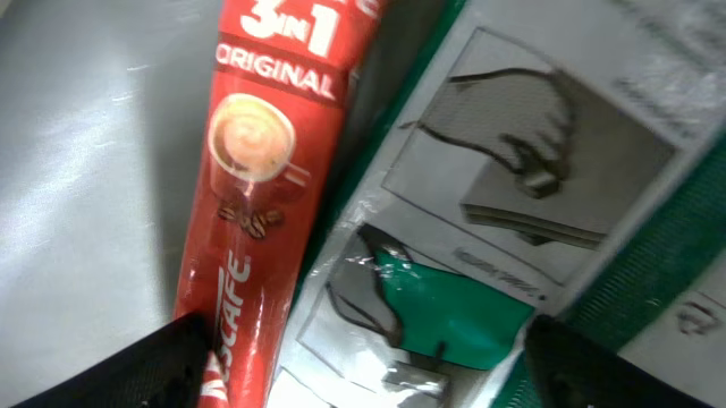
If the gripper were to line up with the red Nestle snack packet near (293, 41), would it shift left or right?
Left
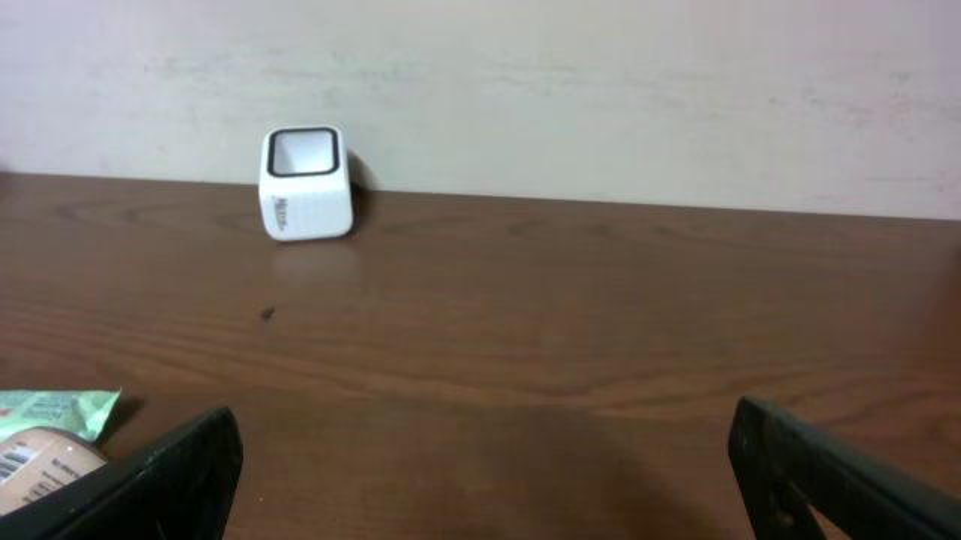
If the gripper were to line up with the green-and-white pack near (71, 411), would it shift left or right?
Left
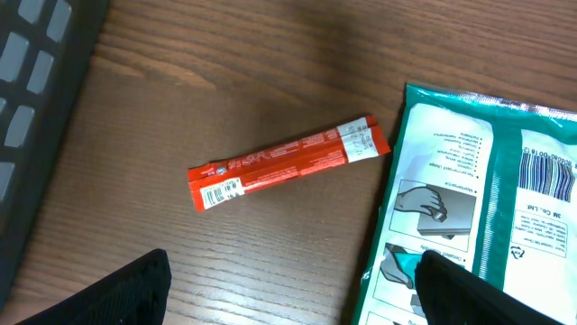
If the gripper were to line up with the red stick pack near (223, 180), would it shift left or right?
Left
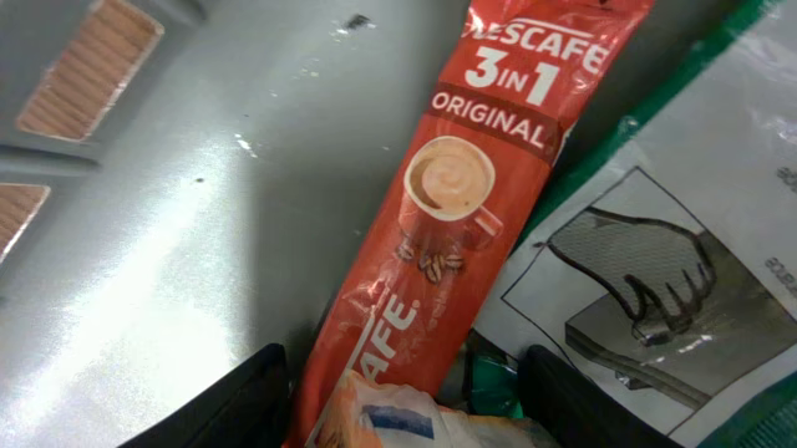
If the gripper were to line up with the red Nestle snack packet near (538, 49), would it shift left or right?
Right
